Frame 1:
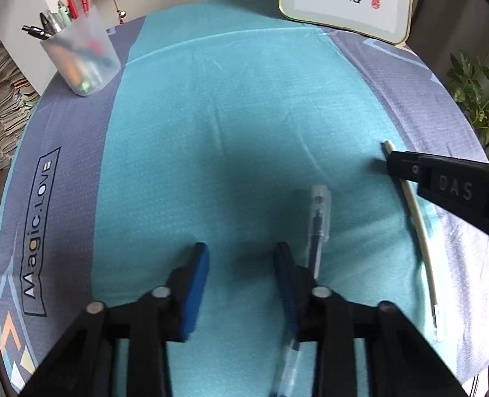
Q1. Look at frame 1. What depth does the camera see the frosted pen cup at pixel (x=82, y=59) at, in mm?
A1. approx. 161 millimeters

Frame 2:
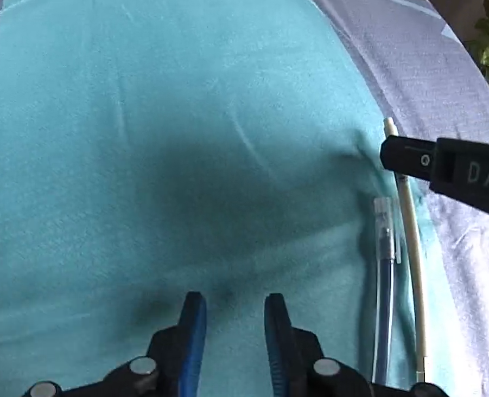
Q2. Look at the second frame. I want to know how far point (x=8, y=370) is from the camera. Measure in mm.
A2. approx. 110 millimeters

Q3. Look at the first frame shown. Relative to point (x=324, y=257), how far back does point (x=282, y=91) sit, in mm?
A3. approx. 53 millimeters

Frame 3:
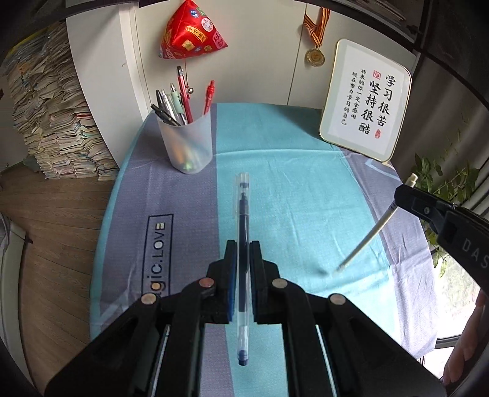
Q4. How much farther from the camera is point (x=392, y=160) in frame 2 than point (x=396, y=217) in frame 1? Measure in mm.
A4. 27 millimeters

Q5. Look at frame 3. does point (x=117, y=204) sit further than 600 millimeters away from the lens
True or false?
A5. false

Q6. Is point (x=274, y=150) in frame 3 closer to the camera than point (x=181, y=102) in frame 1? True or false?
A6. false

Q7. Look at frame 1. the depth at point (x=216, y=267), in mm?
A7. approx. 127 millimeters

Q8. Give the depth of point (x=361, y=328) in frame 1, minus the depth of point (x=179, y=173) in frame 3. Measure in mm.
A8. -225 millimeters

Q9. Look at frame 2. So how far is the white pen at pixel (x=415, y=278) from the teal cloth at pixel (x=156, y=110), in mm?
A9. approx. 161 millimeters

